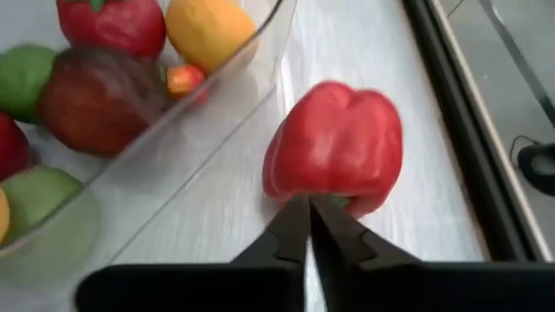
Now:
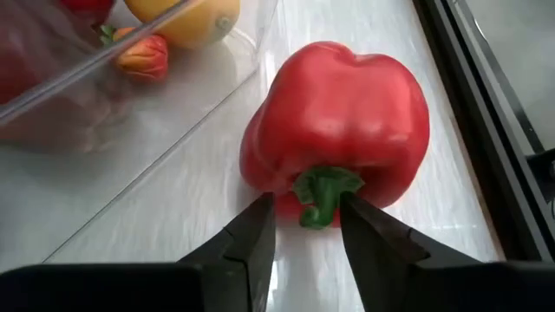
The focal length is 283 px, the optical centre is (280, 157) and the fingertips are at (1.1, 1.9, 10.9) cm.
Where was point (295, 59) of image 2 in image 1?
[301, 103]
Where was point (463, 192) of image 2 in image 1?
[446, 181]
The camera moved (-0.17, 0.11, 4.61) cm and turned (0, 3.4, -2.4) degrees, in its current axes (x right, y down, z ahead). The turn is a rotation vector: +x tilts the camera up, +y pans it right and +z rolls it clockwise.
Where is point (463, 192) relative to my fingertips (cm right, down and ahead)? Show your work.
Match in image 1: (446, 181)
Lens distortion: small
Without the rotation = (446, 181) rotated by (0, -3.4, 2.4) degrees = (423, 187)
Parallax in x = 423 - 463 = -40 px
Pixels from centre = 423 - 280 = 143 px
Depth = (focal length * move right - pixels from centre * move ahead) / parallax = (283 * (-0.17) - 143 * 4.61) / (-40) = (-48.11 - 659.23) / (-40) = -707.34 / (-40) = 17.7 cm
Right of the camera ~ 11.6 cm
Down from the camera ~ 2.2 cm
From the fingertips = (right, down, depth) - fingertips = (11.6, 2.2, 17.7) - (1.1, 1.9, 10.9) = (10.5, 0.3, 6.8) cm
Would closing now pinch that exact spot? no
